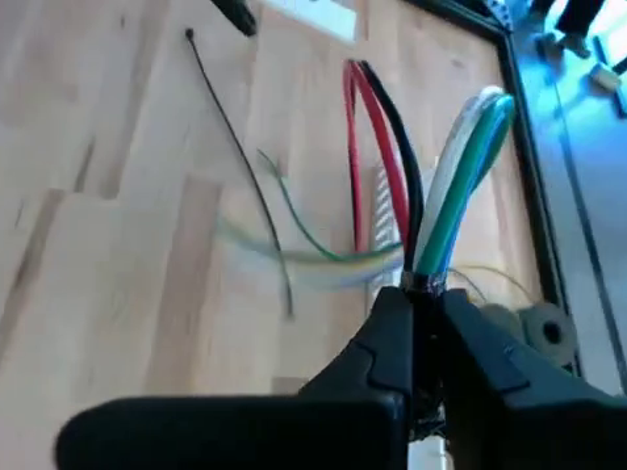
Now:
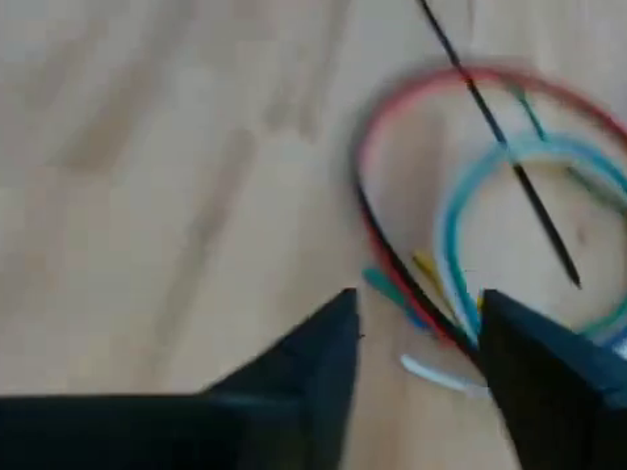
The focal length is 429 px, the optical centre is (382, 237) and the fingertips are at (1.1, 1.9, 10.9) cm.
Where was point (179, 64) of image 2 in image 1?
out of view
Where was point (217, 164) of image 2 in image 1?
[29, 218]
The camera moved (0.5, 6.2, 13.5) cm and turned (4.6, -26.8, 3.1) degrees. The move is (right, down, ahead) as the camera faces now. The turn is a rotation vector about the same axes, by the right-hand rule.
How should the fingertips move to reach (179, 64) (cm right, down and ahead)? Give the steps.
In image 1: out of view, so can't triangulate
Estimated depth ~ 26.5 cm
Right of the camera ~ -12.7 cm
Down from the camera ~ -10.8 cm
Offset = (right, down, depth) - fingertips = (-12.7, -10.8, 26.5) - (1.1, 1.9, 10.9) = (-13.8, -12.7, 15.6) cm
Is that point where the fingertips would close? no
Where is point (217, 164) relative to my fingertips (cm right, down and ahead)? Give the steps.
In image 1: (29, 218)
Lens distortion: small
With the camera's turn undone = (29, 218) rotated by (-4.6, 26.8, -3.1) degrees = (286, 264)
Shift in y = 264 - 164 = 100 px
Pixels from centre = 264 - 237 = 27 px
Depth = (focal length * move down - pixels from centre * move ahead) / shift = (429 * 6.2 - 27 * 13.5) / 100 = (2659.8 - 364.5) / 100 = 2295.3 / 100 = 23.0 cm
Right of the camera = (x - centre x) * depth / focal length = (217 - 382) * 23.0 / 429 = -8.8 cm
Down from the camera = (y - centre y) * depth / focal length = (164 - 237) * 23.0 / 429 = -3.9 cm
Offset = (right, down, depth) - fingertips = (-8.8, -3.9, 23.0) - (1.1, 1.9, 10.9) = (-9.9, -5.8, 12.1) cm
Is that point where the fingertips would close? no
